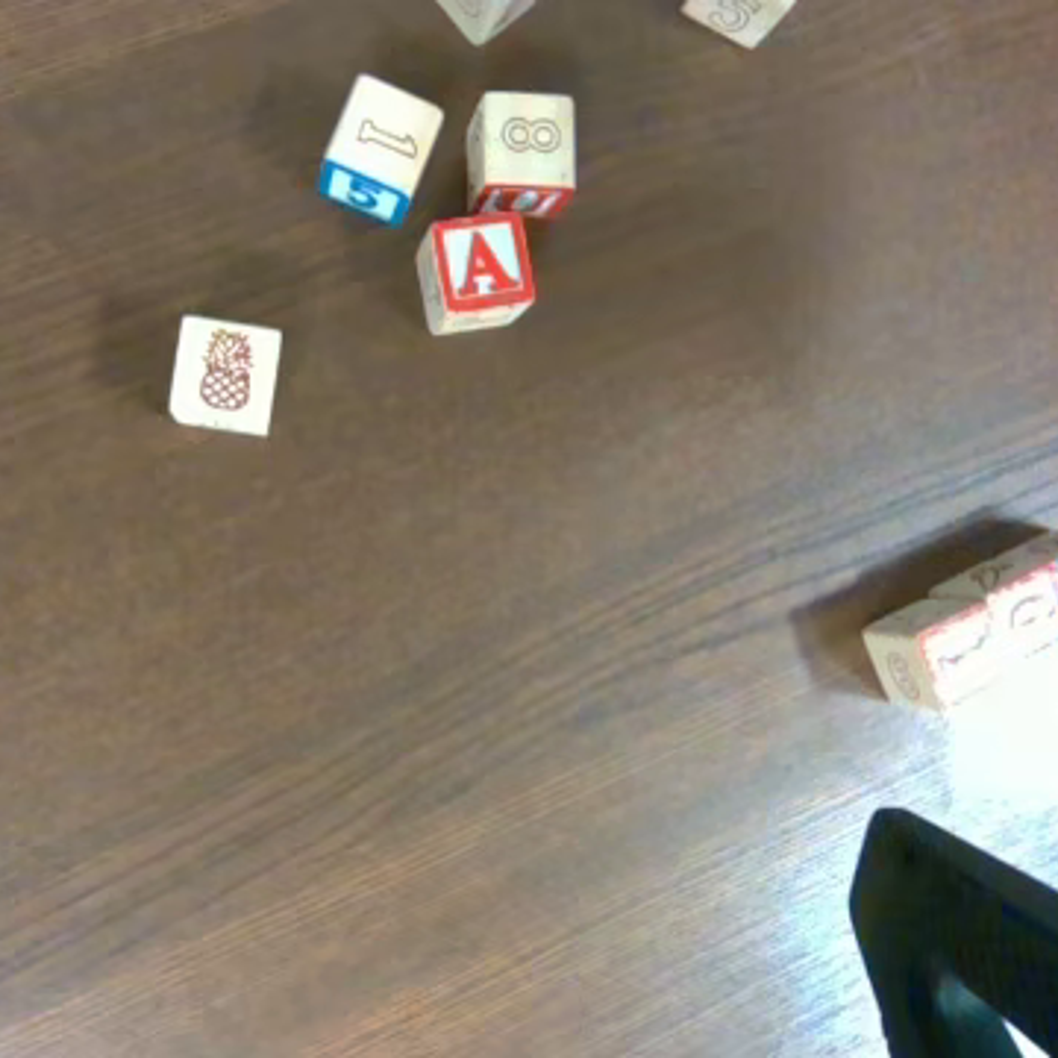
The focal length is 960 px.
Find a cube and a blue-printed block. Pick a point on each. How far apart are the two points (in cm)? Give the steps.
Cube: at (386, 130), depth ~ 30.0 cm
Blue-printed block: at (368, 195), depth ~ 31.2 cm
Difference in the image plane ~ 1.7 cm
Depth difference = 31.2 - 30.0 = 1.2 cm
Distance = sqrt(difference in the image plane**2 + depth difference**2) = sqrt(1.7**2 + 1.2**2) = 2.1 cm
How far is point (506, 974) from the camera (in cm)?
32.6
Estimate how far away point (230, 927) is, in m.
0.31
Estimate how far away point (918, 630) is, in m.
0.32
